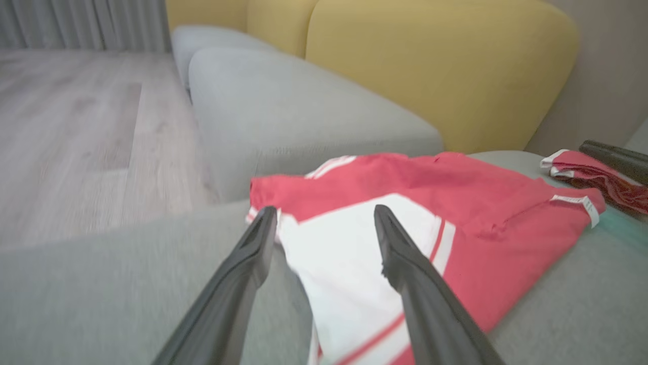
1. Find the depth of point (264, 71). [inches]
Around 31 in
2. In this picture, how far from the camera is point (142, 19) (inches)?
Around 95 in
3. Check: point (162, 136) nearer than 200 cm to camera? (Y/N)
Y
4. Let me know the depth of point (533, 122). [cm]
Around 69 cm
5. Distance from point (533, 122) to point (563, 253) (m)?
Around 0.66 m
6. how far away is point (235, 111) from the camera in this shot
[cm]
Around 54 cm
